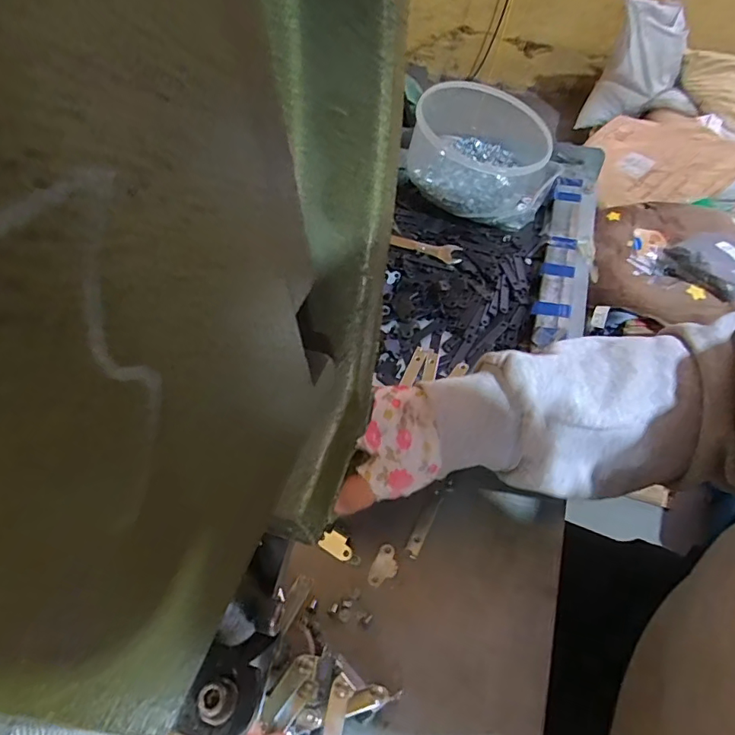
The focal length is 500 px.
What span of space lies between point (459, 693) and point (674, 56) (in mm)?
2356

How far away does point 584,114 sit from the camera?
205.8 centimetres

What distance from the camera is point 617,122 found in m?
1.94

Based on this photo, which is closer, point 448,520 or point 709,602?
point 709,602

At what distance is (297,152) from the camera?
14.9cm

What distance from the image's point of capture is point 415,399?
317mm

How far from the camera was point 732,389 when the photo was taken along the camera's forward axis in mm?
314

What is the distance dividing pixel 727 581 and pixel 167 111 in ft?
1.13

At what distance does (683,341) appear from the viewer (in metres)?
0.34

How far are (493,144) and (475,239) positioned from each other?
0.487 ft

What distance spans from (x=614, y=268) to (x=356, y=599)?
0.85 m

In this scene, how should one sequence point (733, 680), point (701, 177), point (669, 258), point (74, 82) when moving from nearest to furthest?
point (74, 82) < point (733, 680) < point (669, 258) < point (701, 177)

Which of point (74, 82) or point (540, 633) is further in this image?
point (540, 633)

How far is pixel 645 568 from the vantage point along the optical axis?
0.51 meters

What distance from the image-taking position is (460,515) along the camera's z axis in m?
0.36

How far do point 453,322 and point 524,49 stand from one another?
257.9 centimetres

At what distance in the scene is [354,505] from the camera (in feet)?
1.06

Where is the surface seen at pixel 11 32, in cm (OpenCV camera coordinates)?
(-8.4, -7.9, 11.8)

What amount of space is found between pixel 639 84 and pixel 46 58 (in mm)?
2408

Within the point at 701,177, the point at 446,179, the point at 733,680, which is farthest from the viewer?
the point at 701,177

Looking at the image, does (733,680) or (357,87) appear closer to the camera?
(357,87)

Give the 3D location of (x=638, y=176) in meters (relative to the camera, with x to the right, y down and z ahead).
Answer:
(0.931, -0.657, 1.717)

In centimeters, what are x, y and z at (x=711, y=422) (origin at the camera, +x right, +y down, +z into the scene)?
(21.6, 3.5, 31.4)
